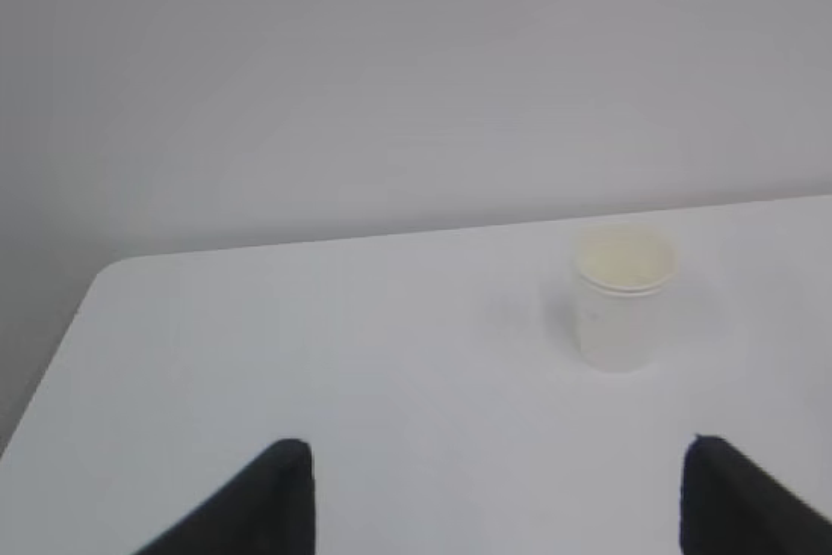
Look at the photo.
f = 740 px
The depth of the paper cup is 51.0 cm.
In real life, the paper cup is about 10.2 cm long.
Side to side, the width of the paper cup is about 5.5 cm.
